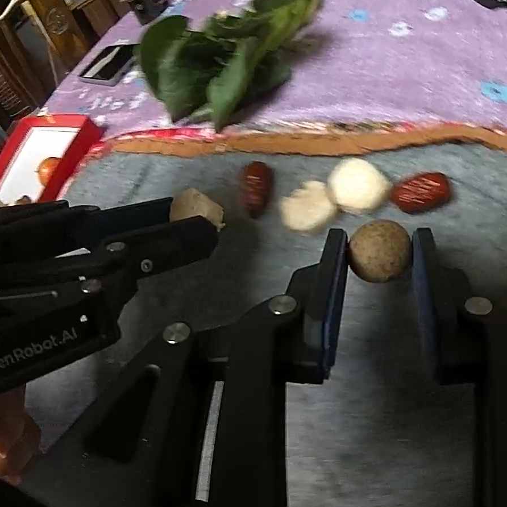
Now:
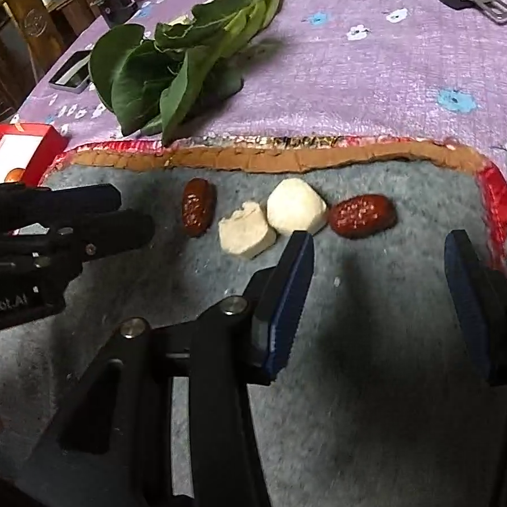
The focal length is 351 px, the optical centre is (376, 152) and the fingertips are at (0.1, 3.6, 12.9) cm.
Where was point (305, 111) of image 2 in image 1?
[358, 99]
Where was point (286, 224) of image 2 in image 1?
[349, 201]
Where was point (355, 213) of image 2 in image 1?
[415, 190]
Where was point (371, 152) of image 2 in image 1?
[427, 135]
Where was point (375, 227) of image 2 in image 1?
[434, 202]
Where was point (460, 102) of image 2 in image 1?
[501, 93]
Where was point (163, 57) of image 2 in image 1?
[215, 47]
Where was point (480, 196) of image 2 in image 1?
out of view
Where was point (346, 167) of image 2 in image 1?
[404, 150]
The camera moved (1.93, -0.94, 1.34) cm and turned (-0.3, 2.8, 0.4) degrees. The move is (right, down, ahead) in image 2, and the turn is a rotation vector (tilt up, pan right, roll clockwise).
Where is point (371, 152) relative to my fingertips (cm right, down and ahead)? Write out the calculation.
Same point in image 1: (427, 135)
Lens distortion: small
Without the rotation = (427, 135) rotated by (0.3, -2.8, -0.4) degrees = (409, 133)
Shift in x = 409 - 371 = 38 px
Pixels from centre = 409 - 376 = 33 px
Depth = (focal length · move right - pixels from centre · move ahead) / shift = (351 · 1.93 - 33 · 1.34) / 38 = (677.43 - 44.22) / 38 = 633.21 / 38 = 16.7 cm
Right of the camera = (x - centre x) · depth / focal length = (371 - 376) · 16.7 / 351 = -0.2 cm
Down from the camera = (y - centre y) · depth / focal length = (152 - 152) · 16.7 / 351 = 0.0 cm
From the fingertips = (right, down, depth) - fingertips = (-0.2, 0.0, 16.7) - (0.1, 3.6, 12.9) = (-0.3, -3.6, 3.8) cm
Between the fingers? no
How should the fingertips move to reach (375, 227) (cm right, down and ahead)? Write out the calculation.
Same point in image 1: (434, 202)
Lens distortion: small
Without the rotation = (434, 202) rotated by (0.3, -2.8, -0.4) degrees = (417, 199)
Shift in x = 417 - 375 = 42 px
Pixels from centre = 417 - 376 = 41 px
Depth = (focal length · move right - pixels from centre · move ahead) / shift = (351 · 1.93 - 41 · 1.34) / 42 = (677.43 - 54.94) / 42 = 622.49 / 42 = 14.8 cm
Right of the camera = (x - centre x) · depth / focal length = (375 - 376) · 14.8 / 351 = 0.0 cm
Down from the camera = (y - centre y) · depth / focal length = (227 - 152) · 14.8 / 351 = 3.2 cm
From the fingertips = (right, down, depth) - fingertips = (0.0, 3.2, 14.8) - (0.1, 3.6, 12.9) = (-0.1, -0.4, 1.9) cm
Between the fingers? no
